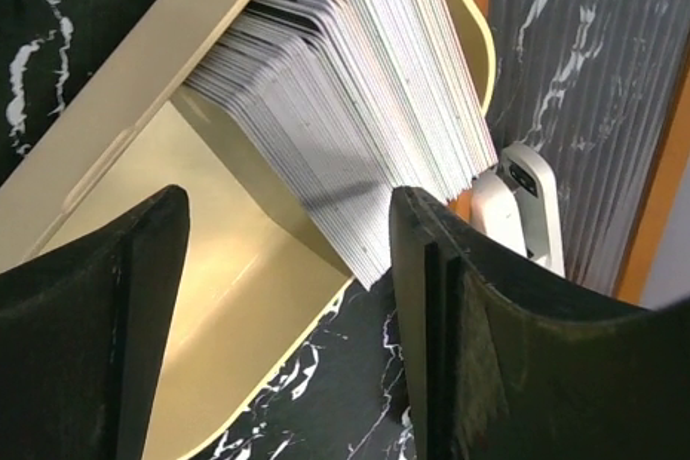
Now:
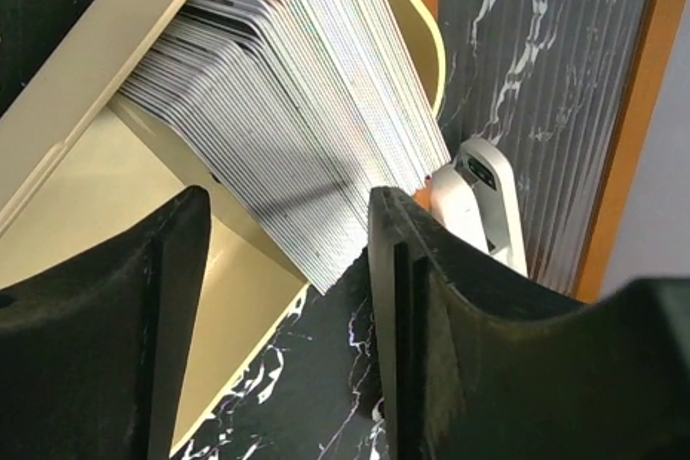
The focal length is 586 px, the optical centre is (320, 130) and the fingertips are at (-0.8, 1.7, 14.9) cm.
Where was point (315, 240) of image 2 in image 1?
[363, 235]
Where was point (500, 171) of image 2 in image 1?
[543, 178]
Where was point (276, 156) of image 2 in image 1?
[331, 149]
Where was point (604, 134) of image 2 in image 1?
[648, 146]
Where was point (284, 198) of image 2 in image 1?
[336, 191]
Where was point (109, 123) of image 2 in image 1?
[168, 114]
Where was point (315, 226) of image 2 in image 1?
[363, 220]
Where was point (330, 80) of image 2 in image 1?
[386, 78]
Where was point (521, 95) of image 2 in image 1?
[565, 104]
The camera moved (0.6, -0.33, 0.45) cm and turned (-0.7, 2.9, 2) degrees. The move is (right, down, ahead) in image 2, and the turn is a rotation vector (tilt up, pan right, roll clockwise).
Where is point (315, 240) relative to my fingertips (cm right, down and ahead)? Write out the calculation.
Same point in image 1: (363, 235)
Lens distortion: small
Corrected for the turn = (363, 235) rotated by (0.7, -2.9, -2) degrees = (337, 226)
Shift in x = 337 - 315 = 22 px
Pixels from centre = 337 - 320 = 17 px
Depth = (focal length * move right - pixels from centre * move ahead) / shift = (586 * 0.6 - 17 * 0.45) / 22 = (351.6 - 7.65) / 22 = 343.95 / 22 = 15.6 cm
Right of the camera = (x - centre x) * depth / focal length = (315 - 320) * 15.6 / 586 = -0.1 cm
Down from the camera = (y - centre y) * depth / focal length = (240 - 130) * 15.6 / 586 = 2.9 cm
Offset = (right, down, depth) - fingertips = (-0.1, 2.9, 15.6) - (-0.8, 1.7, 14.9) = (0.7, 1.2, 0.7) cm
If I closed now, would that point be between the fingertips? maybe
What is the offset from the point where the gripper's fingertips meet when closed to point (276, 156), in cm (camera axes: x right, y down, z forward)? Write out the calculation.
Same point in image 1: (331, 149)
Lens distortion: small
Corrected for the turn = (331, 149) rotated by (0.7, -2.9, -2) degrees = (302, 142)
Shift in x = 302 - 276 = 26 px
Pixels from centre = 302 - 320 = -18 px
Depth = (focal length * move right - pixels from centre * move ahead) / shift = (586 * 0.6 - (-18) * 0.45) / 26 = (351.6 - (-8.1)) / 26 = 359.7 / 26 = 13.8 cm
Right of the camera = (x - centre x) * depth / focal length = (276 - 320) * 13.8 / 586 = -1.0 cm
Down from the camera = (y - centre y) * depth / focal length = (156 - 130) * 13.8 / 586 = 0.6 cm
Offset = (right, down, depth) - fingertips = (-1.0, 0.6, 13.8) - (-0.8, 1.7, 14.9) = (-0.2, -1.1, -1.1) cm
If I closed now, would that point be between the fingertips? maybe
